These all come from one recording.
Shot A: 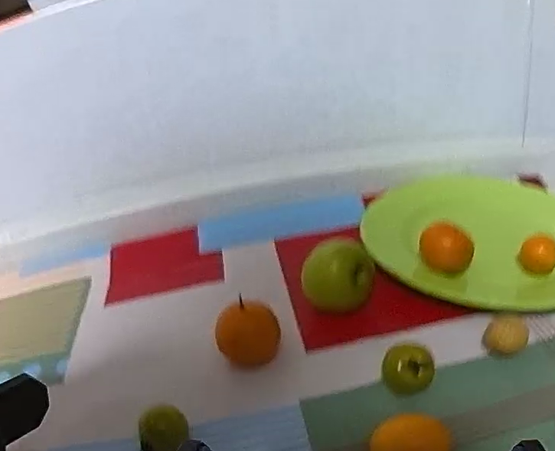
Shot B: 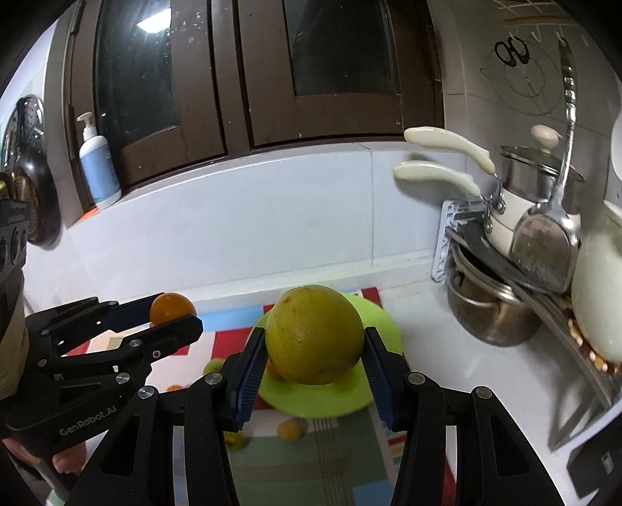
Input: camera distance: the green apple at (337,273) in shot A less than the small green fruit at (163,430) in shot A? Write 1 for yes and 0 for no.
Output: 0
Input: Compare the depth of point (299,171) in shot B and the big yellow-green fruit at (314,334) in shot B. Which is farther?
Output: point (299,171) in shot B
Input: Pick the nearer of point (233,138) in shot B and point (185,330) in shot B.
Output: point (185,330) in shot B
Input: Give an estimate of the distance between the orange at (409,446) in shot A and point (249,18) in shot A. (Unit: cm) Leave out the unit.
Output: 35.9
